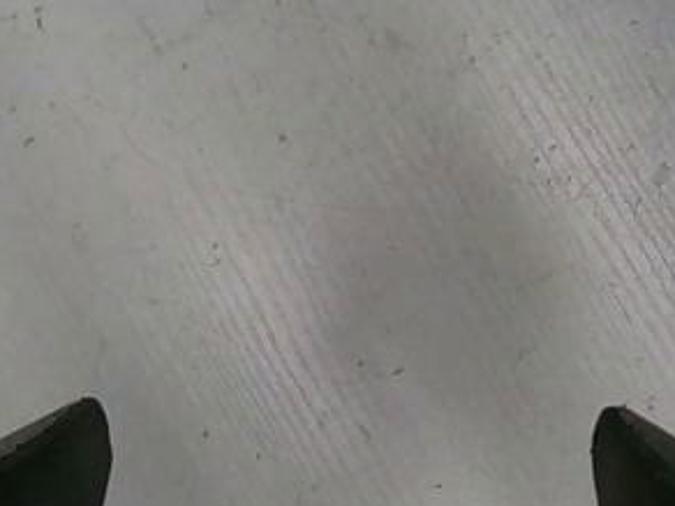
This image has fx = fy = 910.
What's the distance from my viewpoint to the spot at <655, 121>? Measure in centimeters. ~23 cm
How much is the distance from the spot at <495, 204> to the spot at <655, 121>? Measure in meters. ~0.05 m
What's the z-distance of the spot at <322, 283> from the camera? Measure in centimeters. ~25 cm
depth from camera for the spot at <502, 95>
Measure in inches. ~9 in
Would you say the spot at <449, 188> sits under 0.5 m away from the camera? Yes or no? yes
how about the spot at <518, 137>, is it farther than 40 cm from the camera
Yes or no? no
